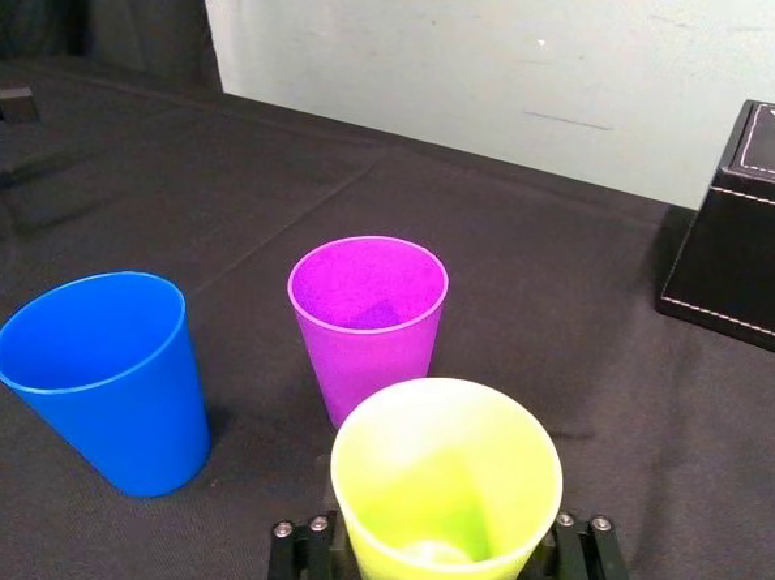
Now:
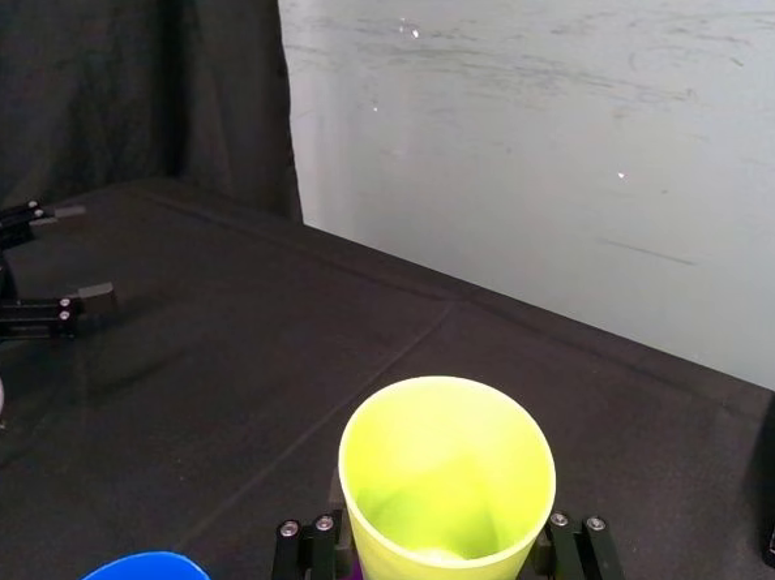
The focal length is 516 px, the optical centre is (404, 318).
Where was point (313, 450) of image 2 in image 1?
[258, 262]
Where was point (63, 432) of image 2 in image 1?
out of view
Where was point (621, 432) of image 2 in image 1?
[542, 235]
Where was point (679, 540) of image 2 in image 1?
[590, 302]
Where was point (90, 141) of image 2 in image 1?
out of view
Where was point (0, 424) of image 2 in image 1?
out of view
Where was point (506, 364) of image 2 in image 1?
[438, 192]
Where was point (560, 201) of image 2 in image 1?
[484, 75]
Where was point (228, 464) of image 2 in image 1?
[175, 277]
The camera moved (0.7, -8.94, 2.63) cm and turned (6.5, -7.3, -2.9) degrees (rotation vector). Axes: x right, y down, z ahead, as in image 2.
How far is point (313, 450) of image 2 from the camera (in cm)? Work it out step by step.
Match in image 1: (258, 262)
Lens distortion: small
Corrected for the turn = (258, 262) rotated by (-6.5, 7.3, 2.9) degrees = (329, 316)
Parallax in y = 316 - 450 = -134 px
Pixels from centre = 316 - 318 = -2 px
Depth = (focal length · move down - pixels from centre · move ahead) / parallax = (516 · (-8.94) - (-2) · 2.63) / (-134) = (-4613.04 - (-5.26)) / (-134) = -4607.78 / (-134) = 34.4 cm
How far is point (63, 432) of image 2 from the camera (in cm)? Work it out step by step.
Match in image 1: out of view, so can't triangulate
Depth by eye ≈ 35.8 cm
